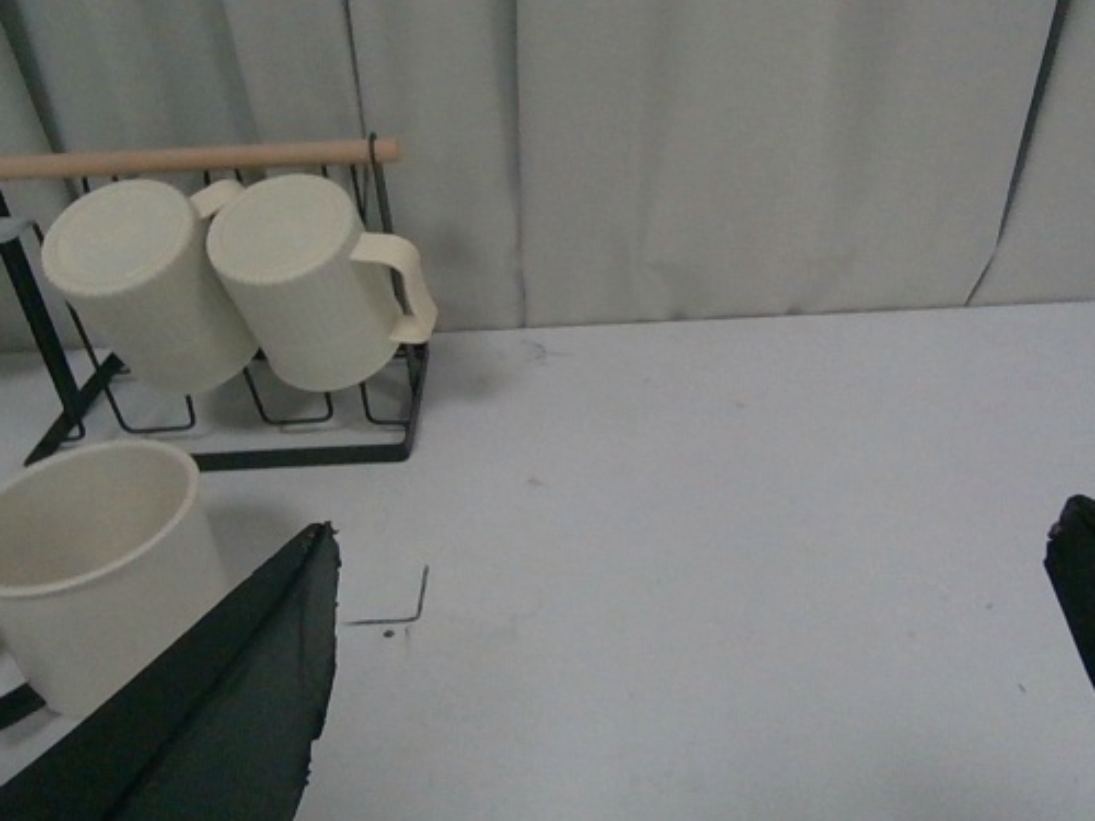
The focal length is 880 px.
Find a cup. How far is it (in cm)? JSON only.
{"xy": [296, 261], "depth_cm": 42.2}
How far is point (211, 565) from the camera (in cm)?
38.2
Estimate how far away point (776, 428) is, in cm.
54.7
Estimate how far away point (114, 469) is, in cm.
39.7
